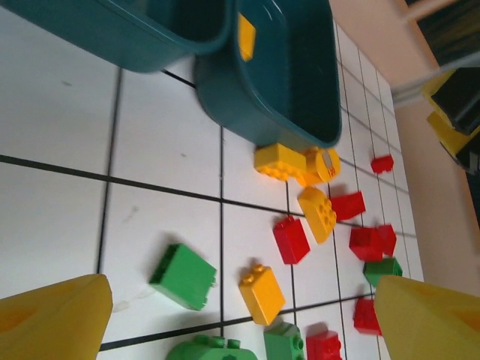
Along its longest axis, how long is the red brick @ (290, 240) in m?
0.047 m
For my lab report, what is the width of the orange-yellow brick @ (261, 292) in m?
0.035 m
Estimate the distance from the camera to the orange-yellow brick @ (261, 292). Report lengths in m.
0.251 m
The green brick @ (184, 276) width in m?
0.041 m
Find the distance between the red brick @ (290, 240) and the camera. Report lengths in m.
0.296 m
Measure the green brick @ (184, 276) to the red brick @ (290, 240), straight line. Report lengths in m.
0.130 m
